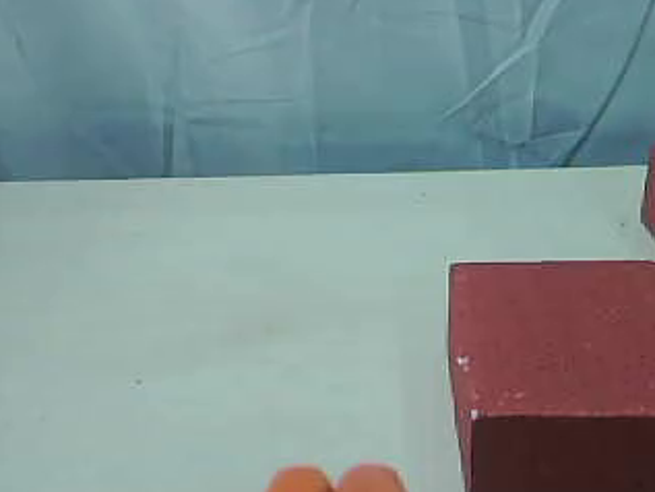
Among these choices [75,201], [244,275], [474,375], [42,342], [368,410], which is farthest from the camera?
[75,201]

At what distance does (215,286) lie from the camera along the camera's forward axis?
563 mm

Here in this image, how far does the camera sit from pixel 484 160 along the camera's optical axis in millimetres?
716

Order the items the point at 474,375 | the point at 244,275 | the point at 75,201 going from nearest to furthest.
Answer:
1. the point at 474,375
2. the point at 244,275
3. the point at 75,201

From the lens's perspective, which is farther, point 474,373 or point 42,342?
point 42,342

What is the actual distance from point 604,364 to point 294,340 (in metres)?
0.169

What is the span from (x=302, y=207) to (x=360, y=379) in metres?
0.201

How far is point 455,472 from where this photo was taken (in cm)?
41.6

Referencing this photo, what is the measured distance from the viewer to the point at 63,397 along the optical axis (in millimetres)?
472

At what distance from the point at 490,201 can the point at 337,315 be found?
170 millimetres

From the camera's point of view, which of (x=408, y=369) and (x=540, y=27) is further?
(x=540, y=27)

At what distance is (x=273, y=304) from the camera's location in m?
0.543

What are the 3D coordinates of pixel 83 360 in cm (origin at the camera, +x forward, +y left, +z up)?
(49.8, 12.0, -5.6)

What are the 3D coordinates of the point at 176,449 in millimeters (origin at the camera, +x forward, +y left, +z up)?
(434, 65, -88)

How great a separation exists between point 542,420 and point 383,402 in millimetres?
101

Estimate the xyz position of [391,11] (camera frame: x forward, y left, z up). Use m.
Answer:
(0.672, -0.042, 0.153)

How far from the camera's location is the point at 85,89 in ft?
2.322

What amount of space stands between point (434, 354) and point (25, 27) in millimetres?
378

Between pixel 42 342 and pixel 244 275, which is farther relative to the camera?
pixel 244 275

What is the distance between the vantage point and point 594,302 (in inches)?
17.22

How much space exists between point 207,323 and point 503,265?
15.8 cm

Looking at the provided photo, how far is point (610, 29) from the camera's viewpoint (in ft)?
2.202

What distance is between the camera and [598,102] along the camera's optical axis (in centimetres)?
69.4
